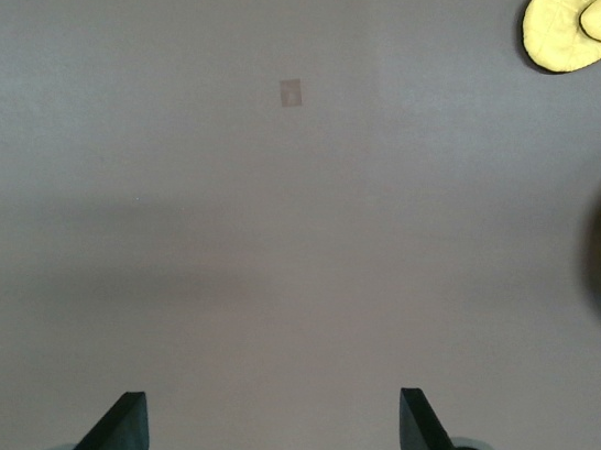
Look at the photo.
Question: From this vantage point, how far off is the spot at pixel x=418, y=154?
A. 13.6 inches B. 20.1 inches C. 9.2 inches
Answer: B

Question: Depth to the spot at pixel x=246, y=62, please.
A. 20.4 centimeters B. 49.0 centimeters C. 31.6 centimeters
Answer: B

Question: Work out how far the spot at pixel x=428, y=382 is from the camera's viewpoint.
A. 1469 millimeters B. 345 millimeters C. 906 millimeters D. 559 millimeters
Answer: D

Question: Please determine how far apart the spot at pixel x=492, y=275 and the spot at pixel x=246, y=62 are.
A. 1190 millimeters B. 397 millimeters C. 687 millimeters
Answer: B

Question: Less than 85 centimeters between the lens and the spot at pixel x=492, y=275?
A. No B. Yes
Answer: B

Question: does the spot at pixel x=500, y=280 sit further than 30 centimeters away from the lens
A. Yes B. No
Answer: A

